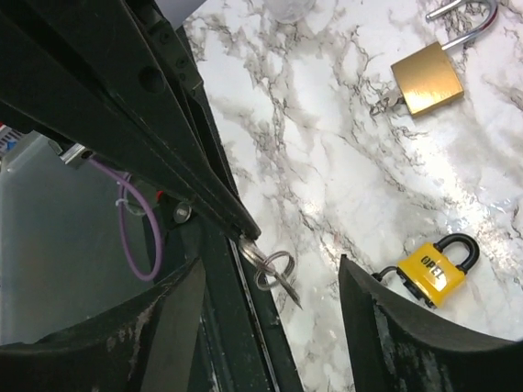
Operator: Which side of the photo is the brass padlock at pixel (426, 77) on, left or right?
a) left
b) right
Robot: b
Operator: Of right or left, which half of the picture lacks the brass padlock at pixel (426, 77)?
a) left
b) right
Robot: a
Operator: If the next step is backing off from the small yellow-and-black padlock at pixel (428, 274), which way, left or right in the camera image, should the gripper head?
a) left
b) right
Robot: a
